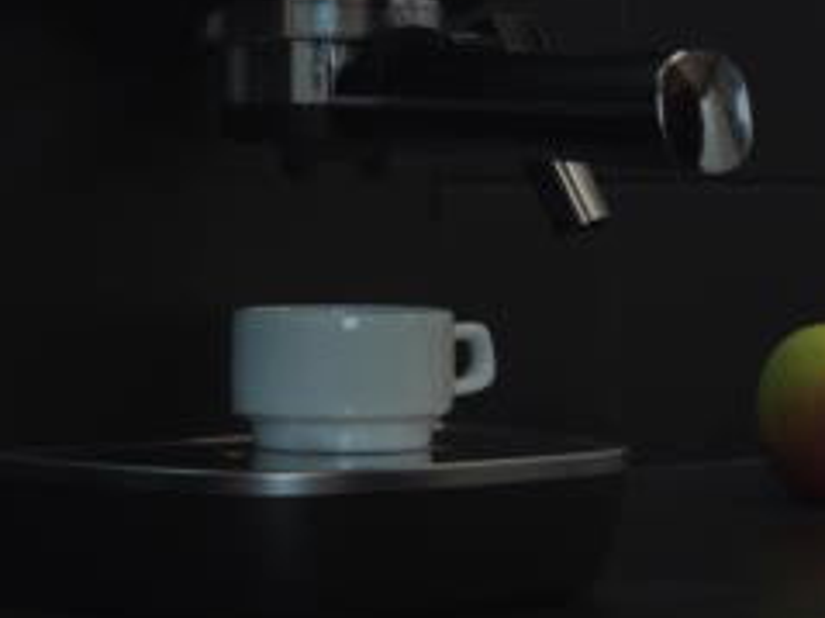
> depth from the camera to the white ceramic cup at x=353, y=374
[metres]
Roughly 1.574 m.
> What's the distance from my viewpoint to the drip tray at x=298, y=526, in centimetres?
Close to 153.7 cm.
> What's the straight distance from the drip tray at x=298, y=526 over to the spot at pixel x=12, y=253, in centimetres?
Around 14.2 cm, point to point.
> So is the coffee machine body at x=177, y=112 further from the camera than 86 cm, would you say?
yes
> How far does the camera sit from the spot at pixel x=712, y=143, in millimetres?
The spot at pixel x=712, y=143 sits about 1480 mm away.
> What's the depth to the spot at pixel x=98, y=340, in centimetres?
161.3 cm, roughly.
